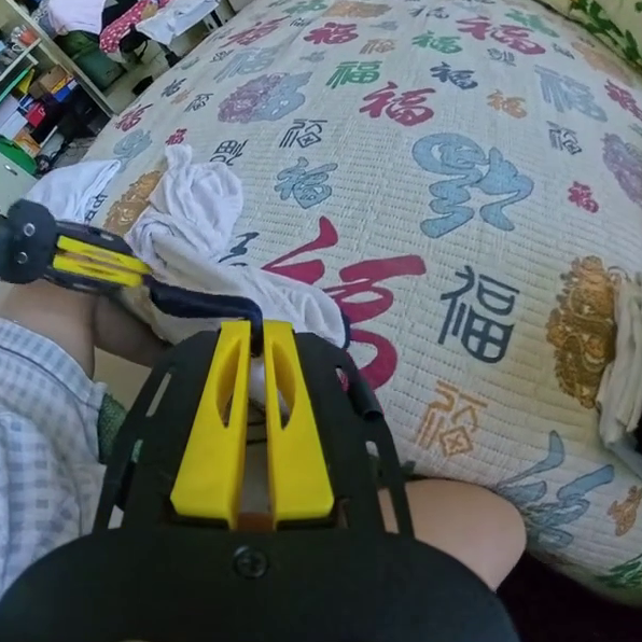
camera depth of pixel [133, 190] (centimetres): 43
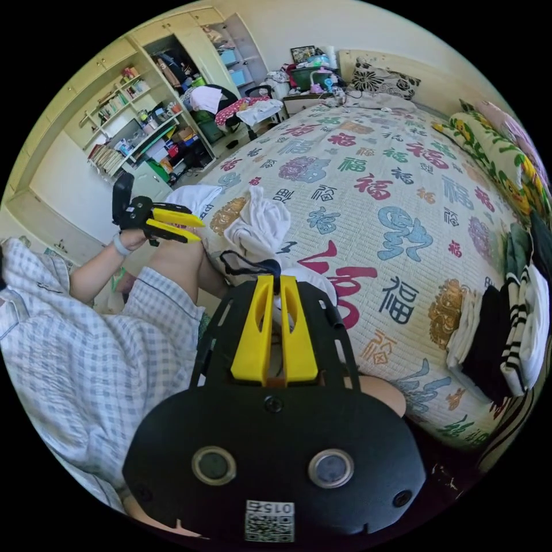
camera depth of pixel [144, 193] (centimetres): 133
